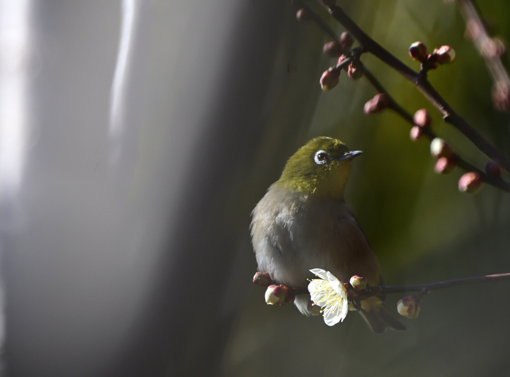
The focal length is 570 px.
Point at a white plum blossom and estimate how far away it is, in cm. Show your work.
Position in the image: (328, 296)
Endpoints: (317, 268), (339, 321)
Apparent size = sqrt((339 - 317)^2 + (321 - 268)^2) = 57 px
Real size ≈ 2.2 cm
Depth = focal length * real size / apparent size = 570 * 2.2 / 57 = 22.0 cm
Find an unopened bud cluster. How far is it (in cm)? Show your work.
Position in the image: (340, 52)
Endpoints: (331, 89), (347, 32)
Apparent size = sqrt((347 - 331)^2 + (89 - 32)^2) = 59 px
Real size ≈ 2.3 cm
Depth = focal length * real size / apparent size = 570 * 2.3 / 59 = 22.2 cm
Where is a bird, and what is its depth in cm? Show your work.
Position in the image: (316, 228)
Endpoints: (291, 156), (375, 332)
Apparent size = sqrt((375 - 291)^2 + (332 - 156)^2) = 195 px
Real size ≈ 8.6 cm
Depth = focal length * real size / apparent size = 570 * 8.6 / 195 = 25.1 cm
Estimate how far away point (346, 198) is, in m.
0.253
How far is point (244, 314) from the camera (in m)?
0.277
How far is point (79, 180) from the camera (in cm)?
27.5
